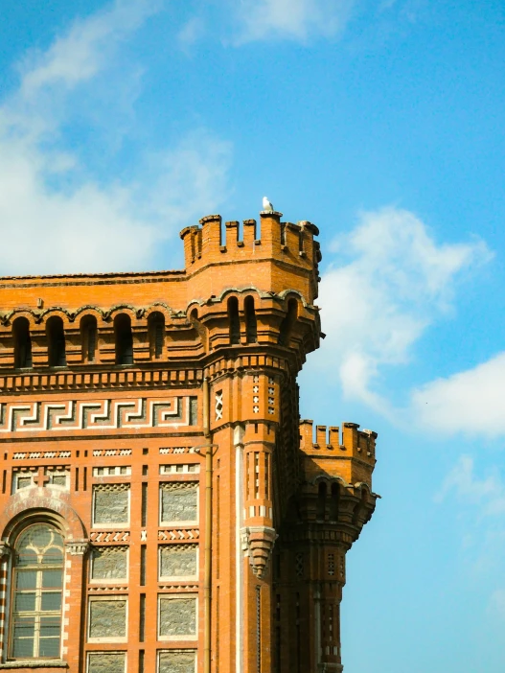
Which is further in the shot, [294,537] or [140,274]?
[294,537]

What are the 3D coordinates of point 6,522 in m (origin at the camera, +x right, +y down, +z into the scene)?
(-4.79, 3.61, 30.98)

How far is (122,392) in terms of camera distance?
105ft

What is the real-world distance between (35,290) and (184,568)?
259 inches

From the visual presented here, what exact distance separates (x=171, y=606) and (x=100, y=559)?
66.5 inches

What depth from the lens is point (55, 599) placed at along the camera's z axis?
30.6m

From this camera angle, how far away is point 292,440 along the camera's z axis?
120 ft

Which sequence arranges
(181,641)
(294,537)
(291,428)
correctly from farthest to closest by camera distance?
1. (294,537)
2. (291,428)
3. (181,641)

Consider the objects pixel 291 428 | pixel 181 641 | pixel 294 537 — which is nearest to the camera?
pixel 181 641

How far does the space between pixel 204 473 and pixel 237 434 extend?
1040 millimetres

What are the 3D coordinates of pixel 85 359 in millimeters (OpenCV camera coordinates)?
(-3363, 454, 32105)

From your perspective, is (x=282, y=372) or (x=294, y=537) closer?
(x=282, y=372)

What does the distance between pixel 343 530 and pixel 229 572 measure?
44.3ft

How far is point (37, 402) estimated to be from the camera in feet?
105

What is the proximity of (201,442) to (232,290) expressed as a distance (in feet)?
9.96

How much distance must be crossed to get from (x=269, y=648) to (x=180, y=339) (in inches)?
257

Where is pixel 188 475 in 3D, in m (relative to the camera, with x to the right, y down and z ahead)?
(-1.25, 2.72, 31.05)

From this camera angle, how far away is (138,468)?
31223 mm

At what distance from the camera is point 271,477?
30777mm

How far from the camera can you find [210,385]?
3160 centimetres

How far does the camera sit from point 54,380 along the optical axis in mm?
32075

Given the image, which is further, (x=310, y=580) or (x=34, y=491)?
(x=310, y=580)

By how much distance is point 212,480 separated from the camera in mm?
30843
